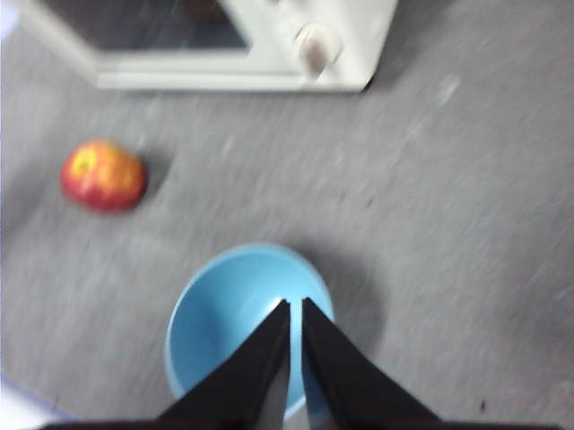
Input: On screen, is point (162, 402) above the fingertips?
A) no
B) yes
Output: A
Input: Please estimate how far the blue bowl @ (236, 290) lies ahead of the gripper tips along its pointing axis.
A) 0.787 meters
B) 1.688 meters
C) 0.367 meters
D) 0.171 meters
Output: D
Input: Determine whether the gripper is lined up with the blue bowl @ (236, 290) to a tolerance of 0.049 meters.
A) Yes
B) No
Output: B
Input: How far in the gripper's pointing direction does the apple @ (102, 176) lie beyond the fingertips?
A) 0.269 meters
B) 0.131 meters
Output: A
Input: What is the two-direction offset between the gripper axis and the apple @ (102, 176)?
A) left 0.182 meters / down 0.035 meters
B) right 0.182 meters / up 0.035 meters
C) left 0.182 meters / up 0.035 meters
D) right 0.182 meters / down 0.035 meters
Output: A
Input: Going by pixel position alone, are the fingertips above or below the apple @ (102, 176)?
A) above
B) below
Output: B
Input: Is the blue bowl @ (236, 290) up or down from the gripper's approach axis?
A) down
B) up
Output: A
